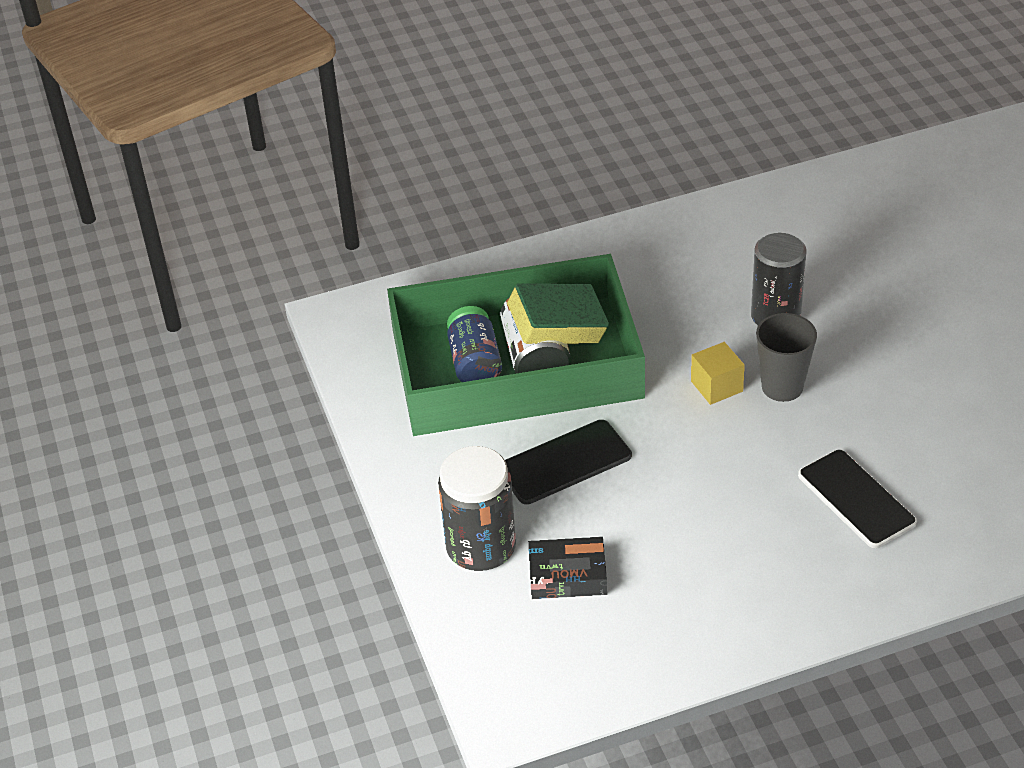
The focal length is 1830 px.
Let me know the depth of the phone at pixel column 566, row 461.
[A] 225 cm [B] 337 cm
[A]
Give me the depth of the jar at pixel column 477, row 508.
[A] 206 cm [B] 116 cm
[A]
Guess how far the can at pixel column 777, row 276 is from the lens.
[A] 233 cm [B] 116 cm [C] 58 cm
[A]
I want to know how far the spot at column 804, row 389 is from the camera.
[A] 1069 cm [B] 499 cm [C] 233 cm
[C]
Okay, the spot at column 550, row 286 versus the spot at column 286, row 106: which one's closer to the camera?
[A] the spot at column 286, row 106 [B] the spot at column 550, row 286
[B]
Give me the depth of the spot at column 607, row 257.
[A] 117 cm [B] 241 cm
[B]
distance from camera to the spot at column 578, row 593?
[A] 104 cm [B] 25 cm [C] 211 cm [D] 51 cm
[C]
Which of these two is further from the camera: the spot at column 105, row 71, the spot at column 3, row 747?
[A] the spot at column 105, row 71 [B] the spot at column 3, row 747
[A]
